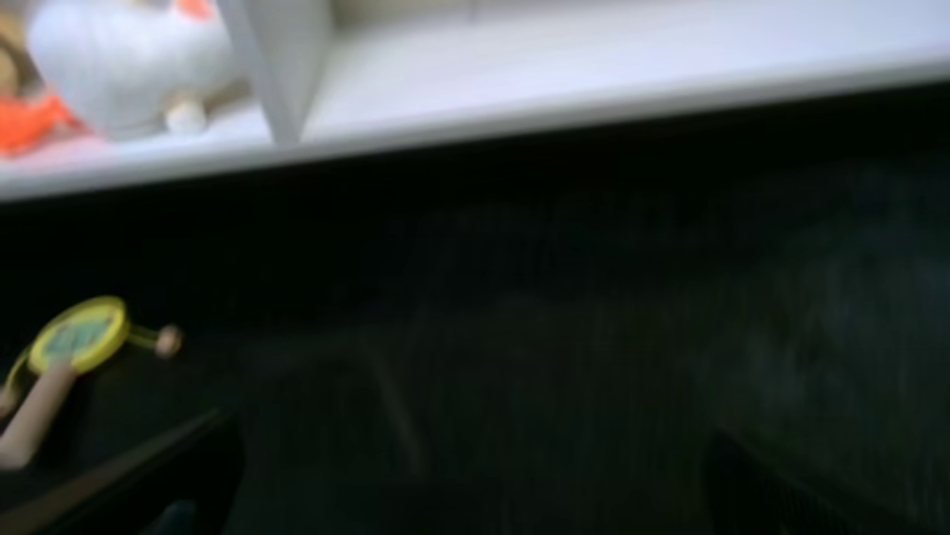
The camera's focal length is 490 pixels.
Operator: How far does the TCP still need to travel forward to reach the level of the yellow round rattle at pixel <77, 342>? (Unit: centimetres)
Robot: 15.2 centimetres.
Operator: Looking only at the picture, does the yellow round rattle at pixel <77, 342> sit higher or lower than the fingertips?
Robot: Higher.
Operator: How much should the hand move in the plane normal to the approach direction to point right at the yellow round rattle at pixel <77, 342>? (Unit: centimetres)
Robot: 23.5 centimetres left and 9.7 centimetres down.
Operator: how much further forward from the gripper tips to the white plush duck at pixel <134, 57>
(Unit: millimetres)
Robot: 210 millimetres.
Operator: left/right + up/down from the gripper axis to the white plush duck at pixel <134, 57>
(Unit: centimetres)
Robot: 18.8 centimetres left and 5.2 centimetres up.
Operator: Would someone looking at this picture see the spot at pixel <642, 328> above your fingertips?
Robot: Yes.
